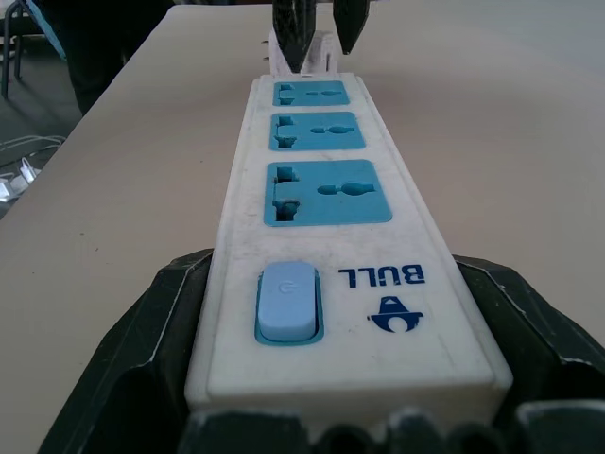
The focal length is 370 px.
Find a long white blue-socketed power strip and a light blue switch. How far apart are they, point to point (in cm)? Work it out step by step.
Long white blue-socketed power strip: at (341, 316), depth ≈ 6.8 cm
Light blue switch: at (286, 314), depth ≈ 6.5 cm
Difference in the image plane ≈ 1.0 cm
Depth difference = 6.8 - 6.5 = 0.3 cm
Total distance = sqrt(difference in the image plane^2 + depth difference^2) = sqrt(1.0^2 + 0.3^2) = 1.0 cm
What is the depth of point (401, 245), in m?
0.082
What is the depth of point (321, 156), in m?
0.117
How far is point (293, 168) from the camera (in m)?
0.111
